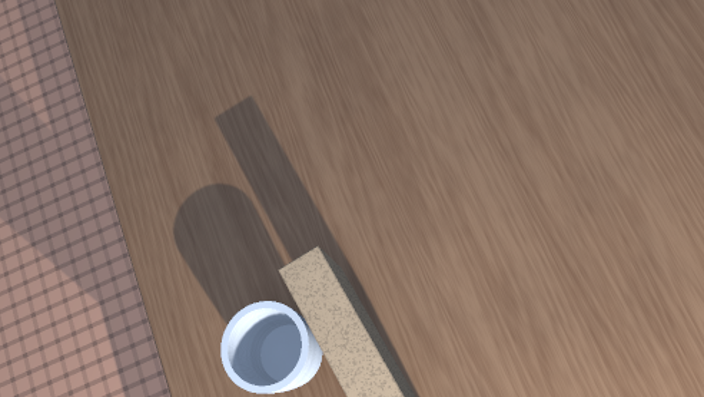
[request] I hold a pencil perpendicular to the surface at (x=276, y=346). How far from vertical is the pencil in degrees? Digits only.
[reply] 0
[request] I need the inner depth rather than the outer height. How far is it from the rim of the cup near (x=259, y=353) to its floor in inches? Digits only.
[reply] 2.0
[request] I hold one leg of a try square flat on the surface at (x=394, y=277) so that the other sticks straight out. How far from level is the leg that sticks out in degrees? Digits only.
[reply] 90
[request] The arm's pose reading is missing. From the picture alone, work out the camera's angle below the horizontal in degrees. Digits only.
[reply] 68
